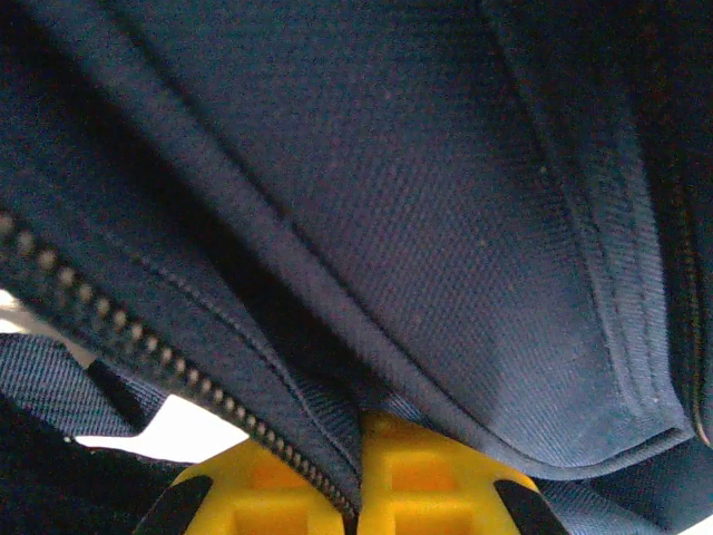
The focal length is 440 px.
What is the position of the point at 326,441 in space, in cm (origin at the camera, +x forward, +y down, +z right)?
(6.2, 2.4, -0.3)

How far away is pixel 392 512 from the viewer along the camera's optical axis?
5.7 centimetres

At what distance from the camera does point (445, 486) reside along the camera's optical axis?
0.226 ft

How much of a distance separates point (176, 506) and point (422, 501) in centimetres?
3.3

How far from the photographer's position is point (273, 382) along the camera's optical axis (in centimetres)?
5.6

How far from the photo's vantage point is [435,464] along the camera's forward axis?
7.1 cm

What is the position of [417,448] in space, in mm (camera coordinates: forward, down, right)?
(72, 29, 11)

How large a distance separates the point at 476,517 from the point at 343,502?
1.8 centimetres

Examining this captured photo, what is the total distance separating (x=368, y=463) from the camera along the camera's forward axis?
0.224 feet

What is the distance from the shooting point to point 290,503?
2.30 inches

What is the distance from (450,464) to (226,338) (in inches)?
1.66

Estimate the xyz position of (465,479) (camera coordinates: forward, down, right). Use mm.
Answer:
(64, 31, 17)

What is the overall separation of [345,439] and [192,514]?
0.93 inches

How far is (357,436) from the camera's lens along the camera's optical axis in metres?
0.075

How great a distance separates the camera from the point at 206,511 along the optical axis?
0.056m

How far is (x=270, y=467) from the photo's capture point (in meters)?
0.069
